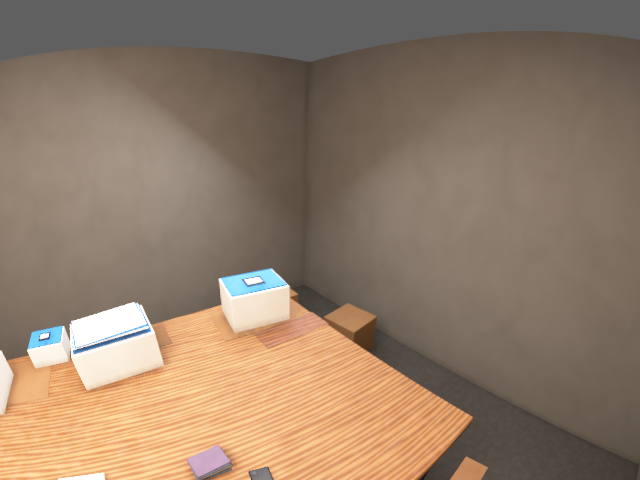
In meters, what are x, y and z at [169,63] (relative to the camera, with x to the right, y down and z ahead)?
(-1.274, -1.494, 2.132)

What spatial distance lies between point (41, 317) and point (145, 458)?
7.070 feet

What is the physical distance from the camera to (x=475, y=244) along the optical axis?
78.78 inches

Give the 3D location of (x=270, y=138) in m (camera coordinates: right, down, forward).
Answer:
(-0.495, -1.014, 2.977)

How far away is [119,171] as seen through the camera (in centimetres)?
215.4

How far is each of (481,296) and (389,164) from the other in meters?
1.27

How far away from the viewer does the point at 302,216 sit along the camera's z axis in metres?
3.51

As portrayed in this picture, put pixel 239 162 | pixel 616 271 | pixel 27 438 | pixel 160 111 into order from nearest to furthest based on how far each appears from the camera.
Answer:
pixel 27 438
pixel 616 271
pixel 160 111
pixel 239 162

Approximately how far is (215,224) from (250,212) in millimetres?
388

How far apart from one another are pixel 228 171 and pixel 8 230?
2105mm

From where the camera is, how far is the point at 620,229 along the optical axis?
3.874 feet

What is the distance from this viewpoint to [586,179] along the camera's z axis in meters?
1.31

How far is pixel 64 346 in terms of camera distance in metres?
1.16

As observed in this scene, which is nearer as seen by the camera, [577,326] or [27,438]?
[27,438]

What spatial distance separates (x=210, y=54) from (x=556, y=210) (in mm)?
2943

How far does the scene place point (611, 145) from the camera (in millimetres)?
1139

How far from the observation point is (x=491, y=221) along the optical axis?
1.88m

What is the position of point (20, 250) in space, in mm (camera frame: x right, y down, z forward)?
(-2447, 86, 1708)

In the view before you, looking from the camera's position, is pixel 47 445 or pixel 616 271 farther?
pixel 616 271

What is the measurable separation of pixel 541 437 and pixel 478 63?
2.63 meters

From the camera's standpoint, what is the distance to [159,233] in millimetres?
2527

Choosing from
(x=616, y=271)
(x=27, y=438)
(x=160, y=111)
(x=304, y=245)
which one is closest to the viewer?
(x=27, y=438)

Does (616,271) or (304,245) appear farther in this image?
(304,245)
